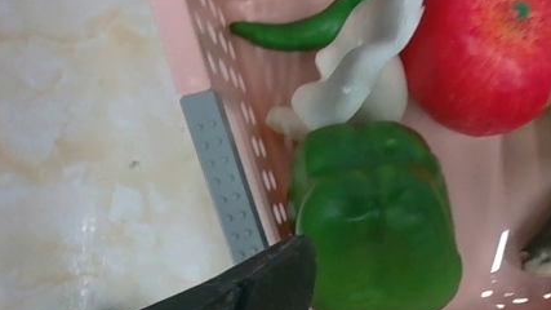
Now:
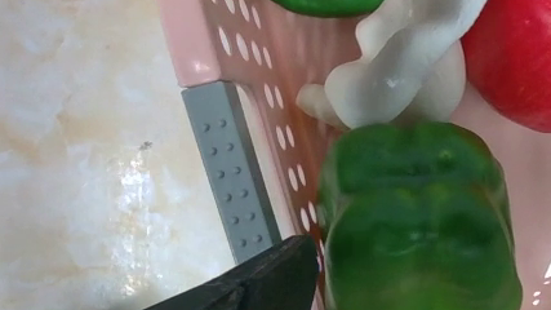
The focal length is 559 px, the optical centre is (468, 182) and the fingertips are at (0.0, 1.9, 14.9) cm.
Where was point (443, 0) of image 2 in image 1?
[383, 27]
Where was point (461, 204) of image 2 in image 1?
[404, 180]
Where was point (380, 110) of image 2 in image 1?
[337, 113]
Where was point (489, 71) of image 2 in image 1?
[425, 85]
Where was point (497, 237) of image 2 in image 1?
[436, 210]
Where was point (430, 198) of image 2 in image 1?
[379, 176]
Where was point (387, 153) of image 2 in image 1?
[344, 143]
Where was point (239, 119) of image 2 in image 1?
[225, 122]
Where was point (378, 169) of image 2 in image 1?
[337, 156]
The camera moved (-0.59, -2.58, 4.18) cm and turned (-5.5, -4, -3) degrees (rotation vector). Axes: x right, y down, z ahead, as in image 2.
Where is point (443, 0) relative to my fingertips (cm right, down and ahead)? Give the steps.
Match in image 1: (383, 27)
Lens distortion: small
Without the rotation = (383, 27) rotated by (5.5, 4, 3) degrees = (430, -34)
Shift in y = -34 - 0 = -34 px
Pixels from centre = -34 - 182 = -216 px
Depth = (focal length * move down - pixels from centre * move ahead) / shift = (559 * (-2.58) - (-216) * 4.18) / (-34) = (-1442.22 - (-902.88)) / (-34) = -539.34 / (-34) = 15.9 cm
Right of the camera = (x - centre x) * depth / focal length = (443 - 468) * 15.9 / 559 = -0.7 cm
Down from the camera = (y - centre y) * depth / focal length = (0 - 182) * 15.9 / 559 = -5.2 cm
From the fingertips = (right, down, depth) - fingertips = (-0.7, -5.2, 15.9) - (0.0, 1.9, 14.9) = (-0.7, -7.1, 1.0) cm
Between the fingers? no
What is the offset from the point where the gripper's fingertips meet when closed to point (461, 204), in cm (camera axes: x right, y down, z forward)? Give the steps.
Match in image 1: (404, 180)
Lens distortion: small
Without the rotation = (404, 180) rotated by (5.5, 4, 3) degrees = (445, 124)
Shift in y = 124 - 204 = -80 px
Pixels from centre = 124 - 182 = -58 px
Depth = (focal length * move down - pixels from centre * move ahead) / shift = (559 * (-2.58) - (-58) * 4.18) / (-80) = (-1442.22 - (-242.44)) / (-80) = -1199.78 / (-80) = 15.0 cm
Right of the camera = (x - centre x) * depth / focal length = (461 - 468) * 15.0 / 559 = -0.2 cm
Down from the camera = (y - centre y) * depth / focal length = (204 - 182) * 15.0 / 559 = 0.6 cm
From the fingertips = (right, down, depth) - fingertips = (-0.2, 0.6, 15.0) - (0.0, 1.9, 14.9) = (-0.2, -1.3, 0.1) cm
Between the fingers? maybe
